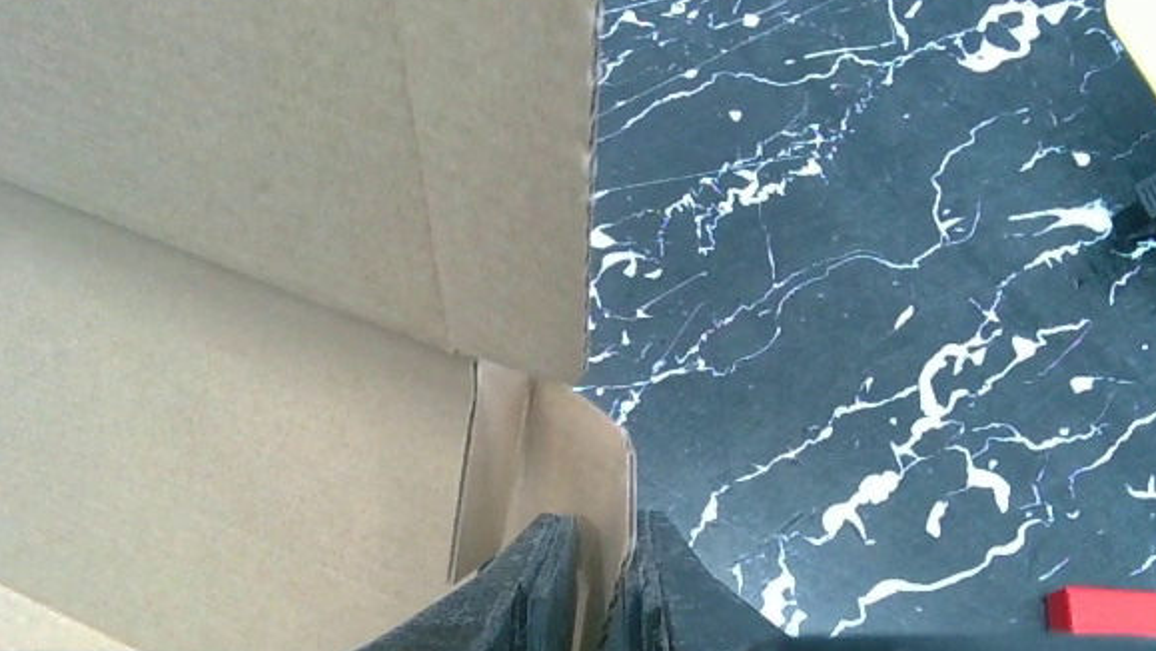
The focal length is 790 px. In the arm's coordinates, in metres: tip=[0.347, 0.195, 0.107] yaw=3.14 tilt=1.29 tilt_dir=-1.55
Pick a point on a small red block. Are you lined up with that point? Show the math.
Small red block: pixel (1083, 612)
Going straight down, the gripper lands at: (623, 618)
Error right in the image ≈ 0.127 m
Error up in the image ≈ -0.005 m
Image right, in the arm's axes = (cos(yaw), sin(yaw)) = (cos(3.14), sin(3.14)) = (-1.000, 0.002)
Image up, in the arm's axes = (-sin(yaw), cos(yaw)) = (-0.002, -1.000)
Move = error right × image right + error up × image up = 0.127 × (-1.000, 0.002) + (-0.005) × (-0.002, -1.000) = (-0.127, 0.005) m
New position = tip + move = (0.347, 0.195) + (-0.127, 0.005) = (0.220, 0.200) m
Distance to move = √((-0.127)² + 0.005²) = 0.127 m
Lined up (within 0.02 m)? 0.127 ≥ 0.02, so no
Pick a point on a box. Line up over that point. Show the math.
Box: pixel (230, 384)
Going straight down, the gripper lands at: (623, 618)
Error right in the image ≈ -0.104 m
Error up in the image ≈ 0.056 m
Image right, in the arm's axes = (cos(yaw), sin(yaw)) = (cos(3.14), sin(3.14)) = (-1.000, 0.002)
Image up, in the arm's axes = (-sin(yaw), cos(yaw)) = (-0.002, -1.000)
Move = error right × image right + error up × image up = -0.104 × (-1.000, 0.002) + 0.056 × (-0.002, -1.000) = (0.104, -0.056) m
New position = tip + move = (0.347, 0.195) + (0.104, -0.056) = (0.451, 0.139) m
Distance to move = √(0.104² + (-0.056)²) = 0.118 m
Lined up before the move (within 0.02 m)? 0.118 ≥ 0.02, so no
